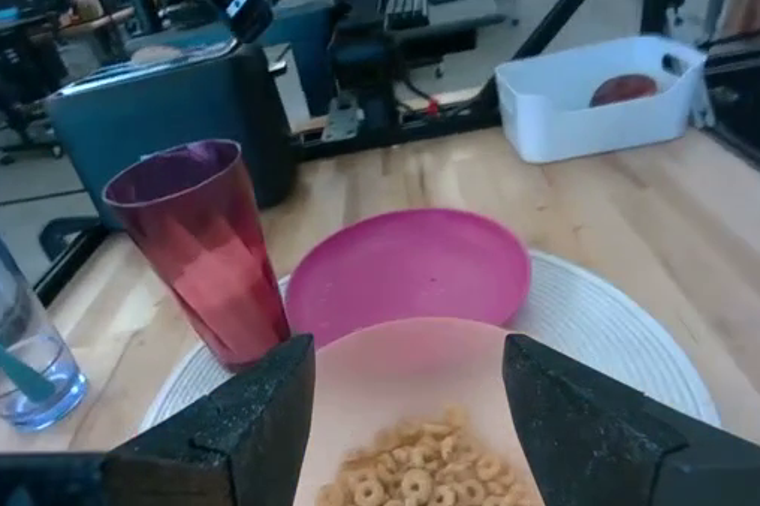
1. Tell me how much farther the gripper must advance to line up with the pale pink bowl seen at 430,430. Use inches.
5.2
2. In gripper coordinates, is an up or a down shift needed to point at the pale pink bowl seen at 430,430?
down
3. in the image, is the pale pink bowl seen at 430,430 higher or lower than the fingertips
lower
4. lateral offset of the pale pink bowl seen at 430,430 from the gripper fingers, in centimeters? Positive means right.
+2.6
